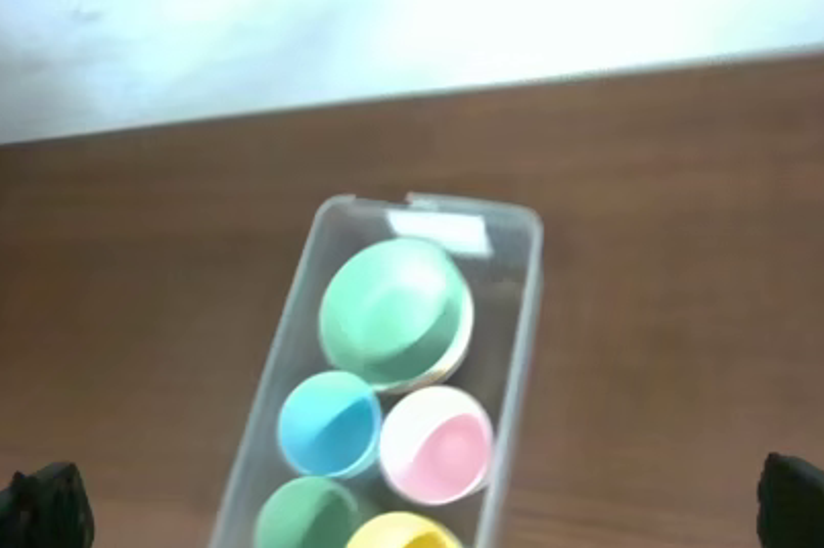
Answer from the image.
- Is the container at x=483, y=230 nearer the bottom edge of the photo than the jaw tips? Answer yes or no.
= no
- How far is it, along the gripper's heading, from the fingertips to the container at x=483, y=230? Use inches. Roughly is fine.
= 16
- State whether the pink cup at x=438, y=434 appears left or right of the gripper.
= right
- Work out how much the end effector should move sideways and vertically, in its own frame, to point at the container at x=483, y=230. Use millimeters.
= 57 to the right; 127 down
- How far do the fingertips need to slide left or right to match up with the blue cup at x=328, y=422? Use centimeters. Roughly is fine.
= 6 to the left
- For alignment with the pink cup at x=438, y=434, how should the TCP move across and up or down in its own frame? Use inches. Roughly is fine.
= 1 to the right; 9 down
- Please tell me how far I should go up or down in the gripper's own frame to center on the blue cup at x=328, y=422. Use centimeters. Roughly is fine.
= 25 down
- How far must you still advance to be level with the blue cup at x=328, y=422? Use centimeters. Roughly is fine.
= 33
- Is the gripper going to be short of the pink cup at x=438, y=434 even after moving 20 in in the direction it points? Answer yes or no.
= no
